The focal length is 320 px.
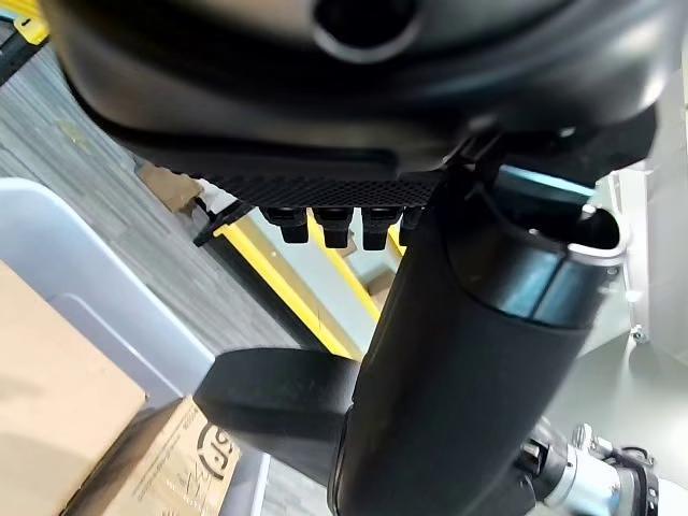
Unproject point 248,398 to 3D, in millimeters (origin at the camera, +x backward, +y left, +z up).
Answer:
(-155, 53, -60)

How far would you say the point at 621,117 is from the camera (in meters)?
0.046

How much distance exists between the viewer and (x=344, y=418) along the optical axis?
0.416 ft

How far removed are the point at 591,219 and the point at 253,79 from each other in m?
0.060

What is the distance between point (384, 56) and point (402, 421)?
64 millimetres

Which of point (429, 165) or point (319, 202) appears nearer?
point (429, 165)

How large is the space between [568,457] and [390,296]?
267mm

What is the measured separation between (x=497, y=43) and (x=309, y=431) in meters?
0.150

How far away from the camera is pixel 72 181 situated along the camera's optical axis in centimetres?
107.1

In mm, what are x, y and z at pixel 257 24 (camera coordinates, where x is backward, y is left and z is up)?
(-38, 12, 29)

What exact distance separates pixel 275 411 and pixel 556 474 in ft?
0.723

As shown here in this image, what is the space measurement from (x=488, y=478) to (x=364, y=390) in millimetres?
32

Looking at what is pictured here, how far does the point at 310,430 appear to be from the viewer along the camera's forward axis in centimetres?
14.4

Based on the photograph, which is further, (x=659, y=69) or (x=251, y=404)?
(x=251, y=404)

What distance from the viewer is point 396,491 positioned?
7.7cm

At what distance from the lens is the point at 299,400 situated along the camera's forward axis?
14.6 centimetres

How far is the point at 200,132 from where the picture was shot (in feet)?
0.163

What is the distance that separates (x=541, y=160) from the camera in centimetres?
5.4

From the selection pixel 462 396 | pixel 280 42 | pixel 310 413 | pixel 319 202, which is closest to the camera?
pixel 280 42

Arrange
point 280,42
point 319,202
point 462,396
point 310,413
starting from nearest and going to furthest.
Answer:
point 280,42 → point 462,396 → point 319,202 → point 310,413

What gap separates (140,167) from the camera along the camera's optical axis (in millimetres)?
1449

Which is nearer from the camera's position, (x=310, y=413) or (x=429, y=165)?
(x=429, y=165)

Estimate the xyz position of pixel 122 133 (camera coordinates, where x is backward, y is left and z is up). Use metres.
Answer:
(-0.053, 0.039, 0.022)
